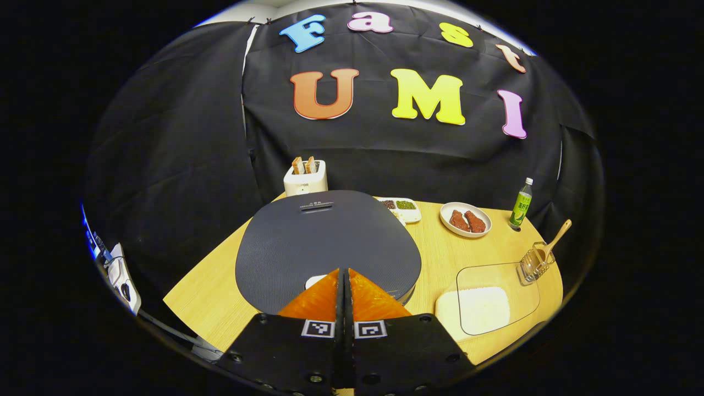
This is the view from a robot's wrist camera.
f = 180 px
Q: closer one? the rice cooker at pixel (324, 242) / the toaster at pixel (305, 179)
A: the rice cooker
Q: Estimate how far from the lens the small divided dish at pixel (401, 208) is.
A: 58.9 cm
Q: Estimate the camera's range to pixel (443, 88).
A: 53.5 cm
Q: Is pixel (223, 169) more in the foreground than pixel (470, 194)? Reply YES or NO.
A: YES
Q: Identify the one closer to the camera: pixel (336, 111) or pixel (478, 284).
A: pixel (478, 284)
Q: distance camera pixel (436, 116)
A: 61.2 cm
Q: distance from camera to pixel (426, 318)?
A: 6.2 cm
